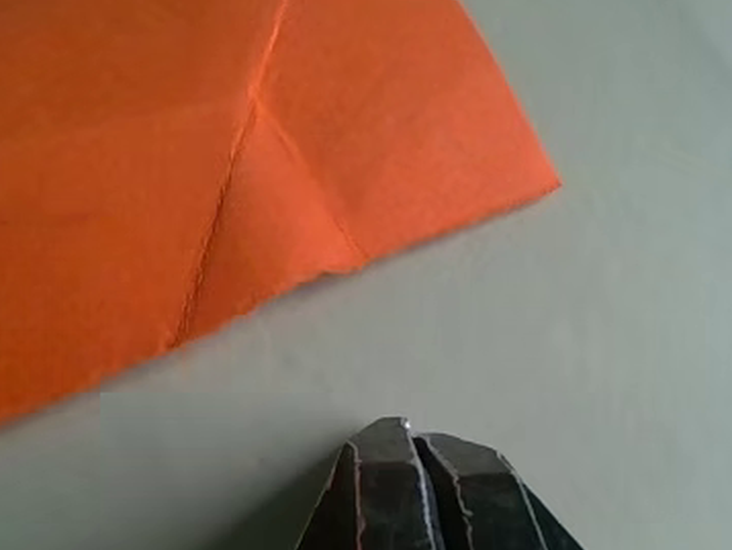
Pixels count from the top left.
How much distance separates the camera from the spot at (60, 461)? Tell me briefly.

From where the picture was taken, the spot at (60, 461) is about 3.6 inches away.

Judge whether the spot at (428, 311) lies more than 2 inches away from the camera. True or false?

True.

Q: distance between the spot at (60, 461) and the spot at (512, 397)? Tell me briefly.

The distance from the spot at (60, 461) to the spot at (512, 397) is 2.4 inches.

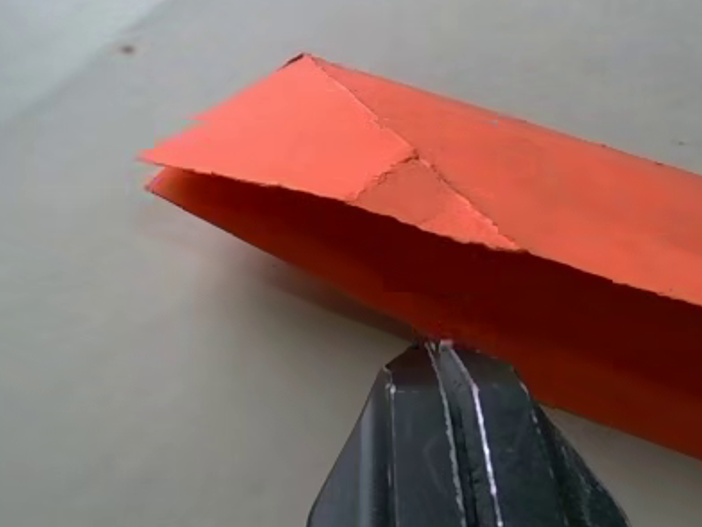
How much distance separates the camera from the spot at (56, 203)? Tell me briefly.

From where the picture was taken, the spot at (56, 203) is about 5.9 inches away.

Judge whether the spot at (255, 311) lies more than 9 inches away from the camera. True or false?

False.

Q: distance between the spot at (693, 174) and the spot at (255, 311)? Tell me briefly.

The distance from the spot at (693, 174) to the spot at (255, 311) is 3.8 inches.

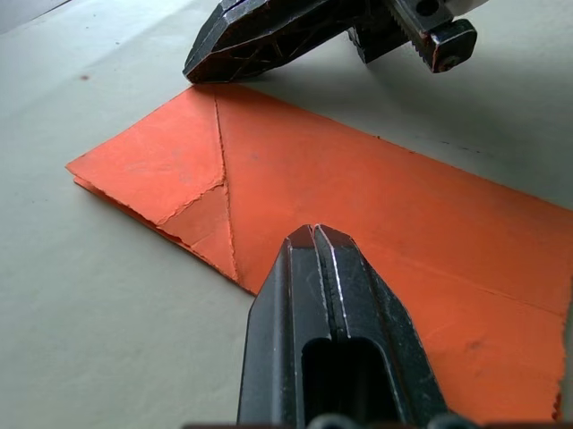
How much distance separates the camera from the spot at (497, 198)? Tell me briefly.

From where the picture was taken, the spot at (497, 198) is about 4.4 inches away.

Judge whether the spot at (232, 75) lies more than 10 inches away from the camera. True or false?

False.

Q: distance between the spot at (551, 291) and the spot at (232, 75)? Tell me briefly.

The distance from the spot at (551, 291) to the spot at (232, 75) is 5.2 inches.

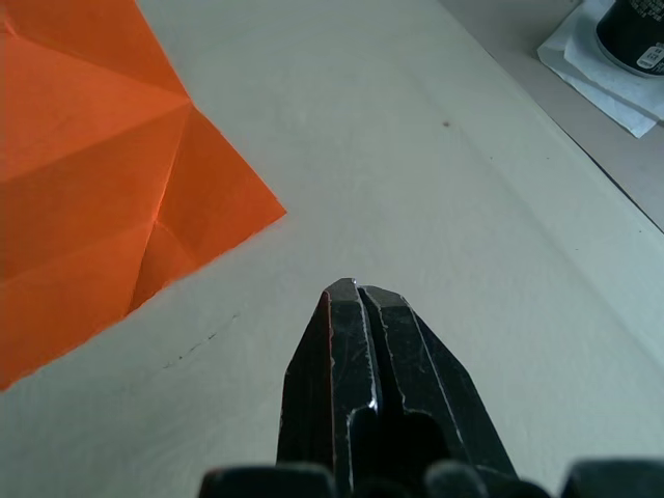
How much distance separates the camera from the spot at (163, 126)? Tell me briefly.

From where the picture was taken, the spot at (163, 126) is about 6.9 inches away.

Judge whether the spot at (415, 315) lies more than 2.1 inches away from the camera. True or false?

True.

Q: distance between the spot at (277, 54) and the spot at (163, 126)? Tell me briefly.

The distance from the spot at (277, 54) to the spot at (163, 126) is 2.8 inches.

